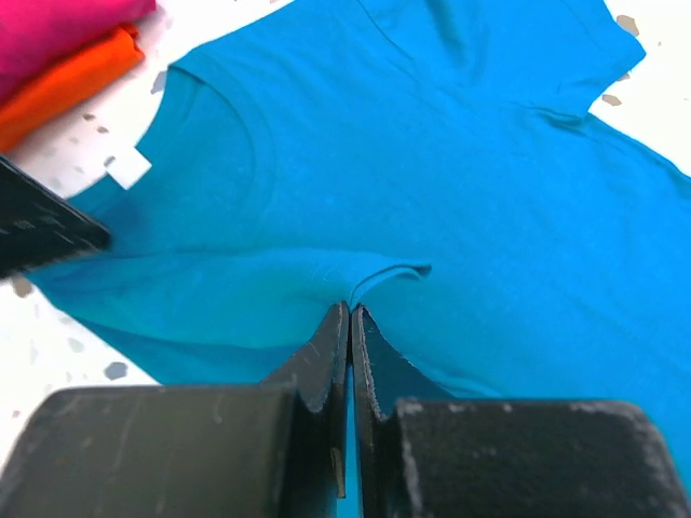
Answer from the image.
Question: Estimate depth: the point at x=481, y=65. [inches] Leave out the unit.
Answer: 11.8

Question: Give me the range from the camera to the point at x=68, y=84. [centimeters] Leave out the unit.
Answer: 29.8

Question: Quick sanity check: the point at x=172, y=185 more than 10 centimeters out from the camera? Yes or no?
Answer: Yes.

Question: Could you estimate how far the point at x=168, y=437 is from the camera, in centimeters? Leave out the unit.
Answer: 3.2

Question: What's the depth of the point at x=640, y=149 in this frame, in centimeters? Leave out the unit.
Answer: 28.2

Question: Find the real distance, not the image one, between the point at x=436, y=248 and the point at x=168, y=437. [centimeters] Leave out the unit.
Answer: 25.9

